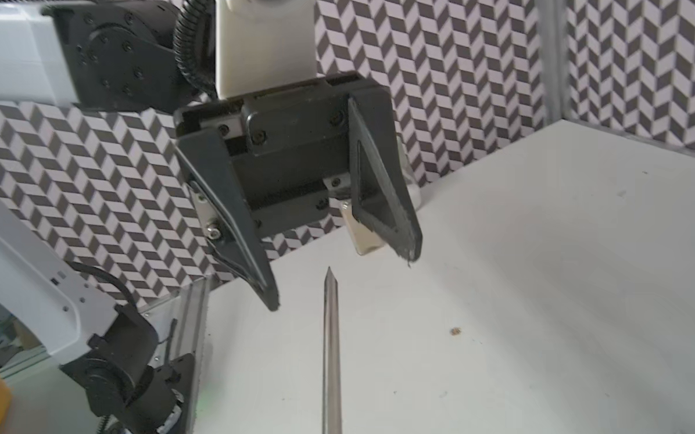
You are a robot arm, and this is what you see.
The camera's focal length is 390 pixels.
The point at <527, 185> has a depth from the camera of 0.62 m.
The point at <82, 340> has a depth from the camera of 0.35 m.
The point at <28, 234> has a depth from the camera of 0.34 m.
